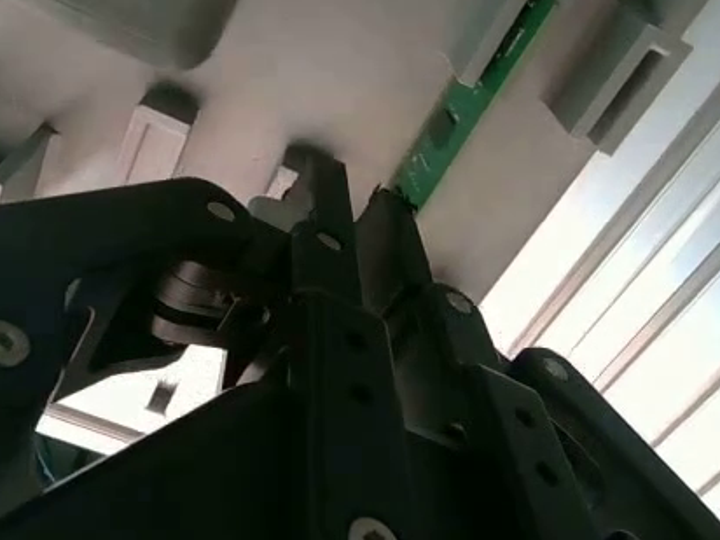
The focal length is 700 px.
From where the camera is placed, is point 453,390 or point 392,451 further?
point 453,390

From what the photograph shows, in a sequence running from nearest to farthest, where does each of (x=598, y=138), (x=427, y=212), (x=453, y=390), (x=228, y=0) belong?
(x=228, y=0) → (x=453, y=390) → (x=598, y=138) → (x=427, y=212)

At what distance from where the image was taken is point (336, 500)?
68 mm

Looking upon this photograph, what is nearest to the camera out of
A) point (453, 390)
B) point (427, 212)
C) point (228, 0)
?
point (228, 0)

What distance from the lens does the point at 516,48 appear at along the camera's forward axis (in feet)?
0.602

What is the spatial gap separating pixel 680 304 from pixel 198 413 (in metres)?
0.235

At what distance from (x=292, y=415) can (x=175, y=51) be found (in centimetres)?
4.5

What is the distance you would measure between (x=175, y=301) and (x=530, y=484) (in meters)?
0.058

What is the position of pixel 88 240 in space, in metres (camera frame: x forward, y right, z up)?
(0.091, -0.037, 0.004)

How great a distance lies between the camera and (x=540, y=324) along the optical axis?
27.5 cm

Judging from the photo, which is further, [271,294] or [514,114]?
[514,114]

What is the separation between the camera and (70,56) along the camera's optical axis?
0.204 meters

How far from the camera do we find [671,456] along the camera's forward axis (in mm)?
318

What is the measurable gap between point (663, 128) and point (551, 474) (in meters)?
0.175

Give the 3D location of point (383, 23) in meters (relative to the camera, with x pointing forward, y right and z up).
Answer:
(0.202, 0.007, 0.072)

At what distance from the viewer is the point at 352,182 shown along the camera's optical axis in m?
0.230

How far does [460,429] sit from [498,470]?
13 millimetres

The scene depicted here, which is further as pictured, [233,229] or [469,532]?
[233,229]

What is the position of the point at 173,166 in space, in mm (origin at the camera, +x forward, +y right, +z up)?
(216, -59, 33)

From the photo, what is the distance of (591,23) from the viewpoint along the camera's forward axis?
0.667ft

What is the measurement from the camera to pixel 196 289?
0.361 feet

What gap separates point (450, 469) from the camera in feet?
0.303
